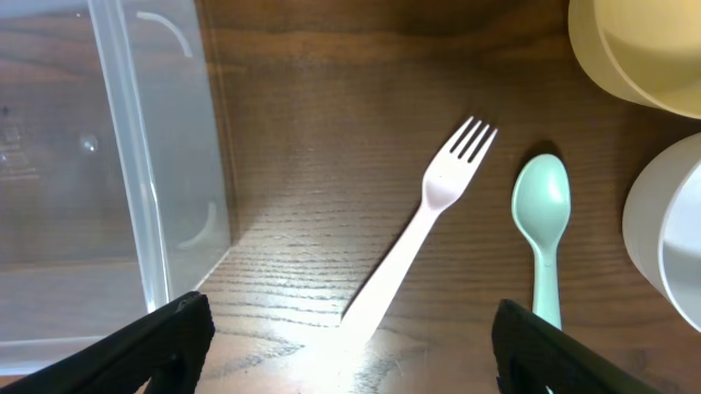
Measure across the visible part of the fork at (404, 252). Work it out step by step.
True size ≈ 16.4 cm
Edge pixels: (353, 343), (479, 121)
Apparent size = √((479 - 353)² + (343 - 121)²) = 255 px
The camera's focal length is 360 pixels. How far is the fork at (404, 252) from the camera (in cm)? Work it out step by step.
Distance from the camera = focal length × true size / apparent size = 360 × 16.4 / 255 = 23.2 cm
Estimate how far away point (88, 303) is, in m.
0.25
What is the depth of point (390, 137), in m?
0.21
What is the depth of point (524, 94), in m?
0.20
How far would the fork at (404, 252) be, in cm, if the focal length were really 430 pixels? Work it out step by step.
Distance from the camera = focal length × true size / apparent size = 430 × 16.4 / 255 = 27.7 cm
